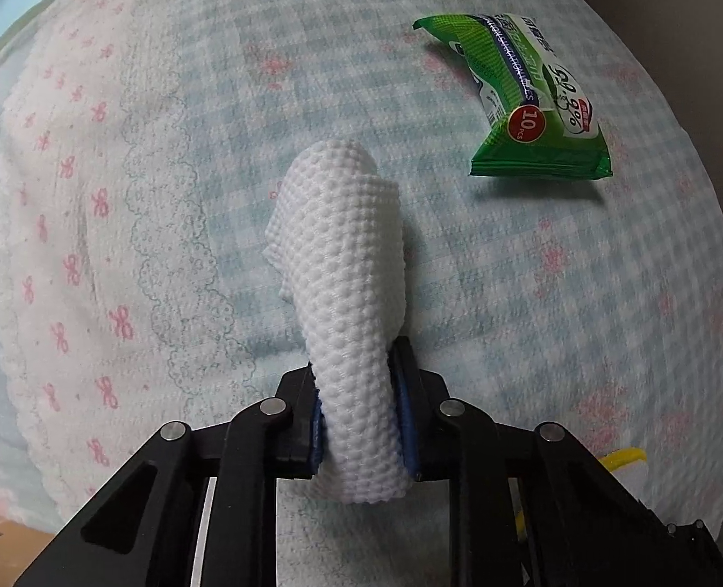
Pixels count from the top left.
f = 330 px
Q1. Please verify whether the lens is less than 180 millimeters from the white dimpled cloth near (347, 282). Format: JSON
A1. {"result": true}

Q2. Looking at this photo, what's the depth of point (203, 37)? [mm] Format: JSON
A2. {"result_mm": 133}

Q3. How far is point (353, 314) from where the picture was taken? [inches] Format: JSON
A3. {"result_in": 3.6}

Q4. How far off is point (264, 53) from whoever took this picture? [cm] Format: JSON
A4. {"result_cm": 13.5}

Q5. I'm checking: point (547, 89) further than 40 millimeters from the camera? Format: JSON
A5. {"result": true}

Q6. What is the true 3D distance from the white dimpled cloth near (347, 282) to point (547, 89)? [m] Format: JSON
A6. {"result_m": 0.110}

